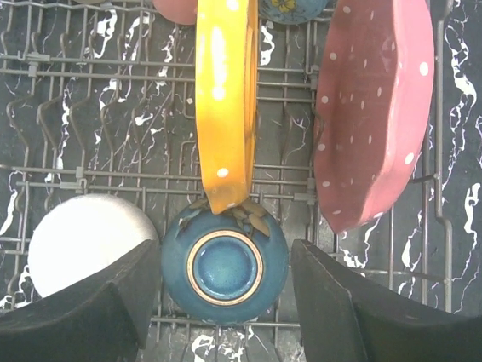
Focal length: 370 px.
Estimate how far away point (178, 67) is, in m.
0.38
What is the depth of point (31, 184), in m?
0.37
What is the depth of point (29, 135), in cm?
38.0
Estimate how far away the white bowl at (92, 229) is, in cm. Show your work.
Actual span ≈ 10.0 cm
Opposite edges: (28, 263), (138, 208)
Apparent span = sqrt((138 - 28)^2 + (263 - 208)^2) = 123 px
Distance = focal length * actual span / apparent span = 370 * 10.0 / 123 = 30.1 cm
